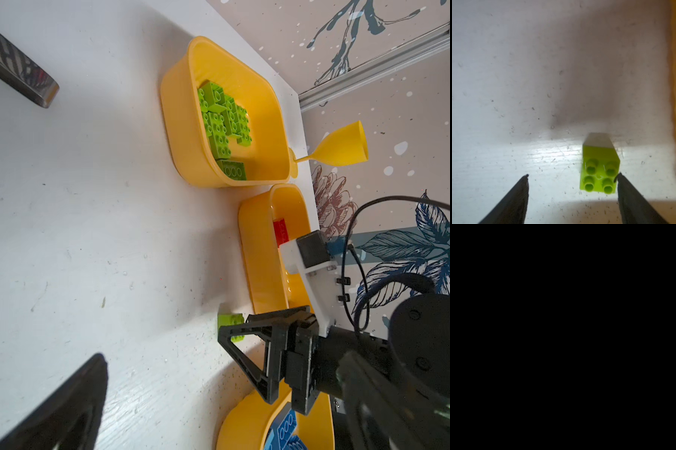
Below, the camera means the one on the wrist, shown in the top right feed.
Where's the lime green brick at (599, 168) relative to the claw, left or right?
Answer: Looks like right.
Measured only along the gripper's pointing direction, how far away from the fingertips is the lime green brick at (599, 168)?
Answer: The lime green brick at (599, 168): 12 millimetres.
